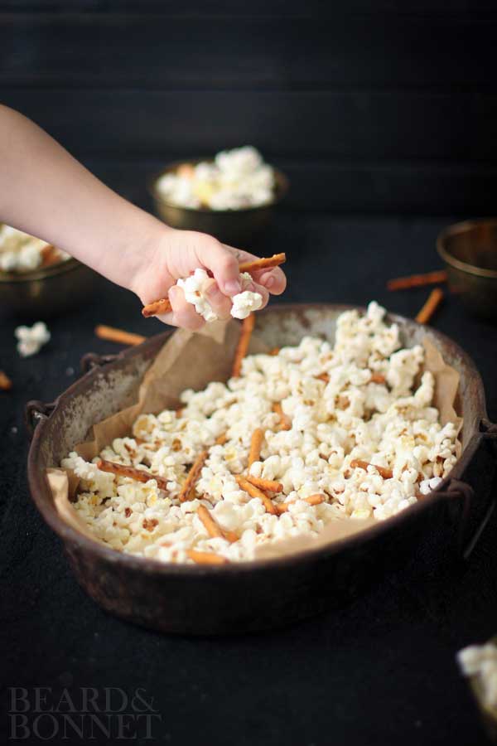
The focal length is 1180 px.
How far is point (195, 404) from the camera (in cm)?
68.6
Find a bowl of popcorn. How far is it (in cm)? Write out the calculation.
Pixel: (219, 194)
Edge pixels: (153, 197), (286, 191)
Apparent span = √((286 − 153)² + (197 − 191)²) = 133 px
True span ≈ 10.0 cm
Distance = focal length × true span / apparent span = 1180 × 10.0 / 133 = 88.7 cm
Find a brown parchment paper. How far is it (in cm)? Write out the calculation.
Pixel: (195, 374)
Edge pixels: (46, 473), (454, 404)
Apparent span = √((454 − 46)² + (473 − 404)²) = 414 px
True span ≈ 23.9 cm
Distance = focal length × true span / apparent span = 1180 × 23.9 / 414 = 68.1 cm
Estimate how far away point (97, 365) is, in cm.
67.2
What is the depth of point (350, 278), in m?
0.895
